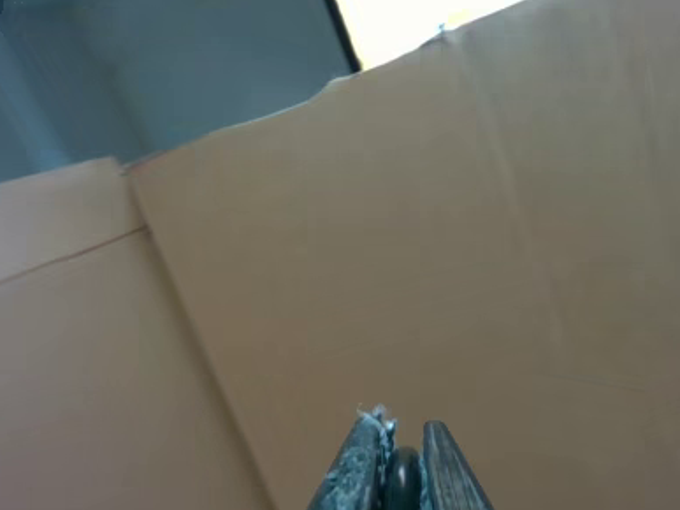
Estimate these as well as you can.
20 centimeters — is the cardboard wall seen at 596,241 closer than that to the camera? Return JSON. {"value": false}
From this vantage point, how far off is the surface at 607,333? Report lengths in centimetres. No need to be exact. Return JSON. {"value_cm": 53}
If you measured from the camera, would the surface at 440,400 or the surface at 79,92 be closer? Return JSON. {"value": "surface at 440,400"}
For my depth test, please say which of the surface at 257,477 and the surface at 25,152 is the farther object. Return JSON. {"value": "surface at 25,152"}
the surface at 512,403 further from lens than the surface at 137,43
Return JSON. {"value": false}
